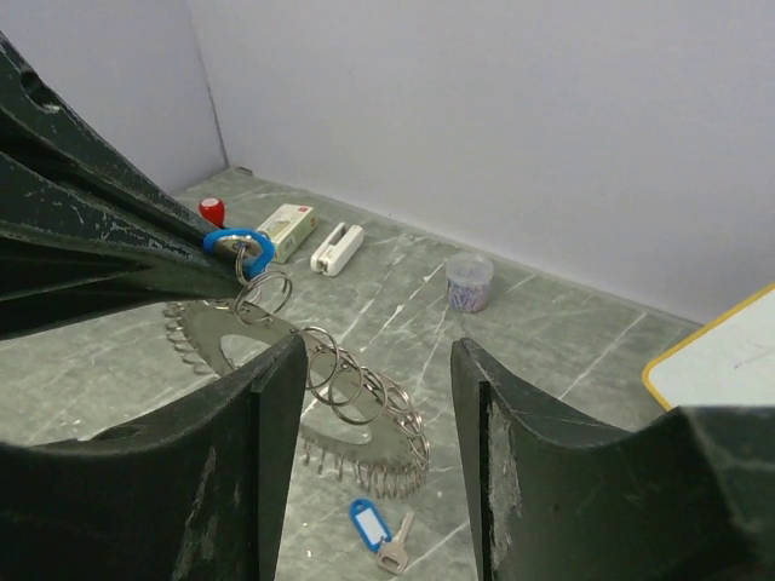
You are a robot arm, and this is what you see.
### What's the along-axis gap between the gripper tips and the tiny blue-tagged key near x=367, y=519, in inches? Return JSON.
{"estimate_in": 0.9}

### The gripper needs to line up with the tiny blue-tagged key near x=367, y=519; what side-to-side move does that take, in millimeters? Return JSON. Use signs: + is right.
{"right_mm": -22}

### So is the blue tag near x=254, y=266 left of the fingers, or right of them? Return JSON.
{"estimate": "left"}

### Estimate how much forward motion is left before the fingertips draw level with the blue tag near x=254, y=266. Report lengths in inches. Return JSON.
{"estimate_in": 0.9}

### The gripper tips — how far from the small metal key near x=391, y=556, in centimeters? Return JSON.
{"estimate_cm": 31.5}

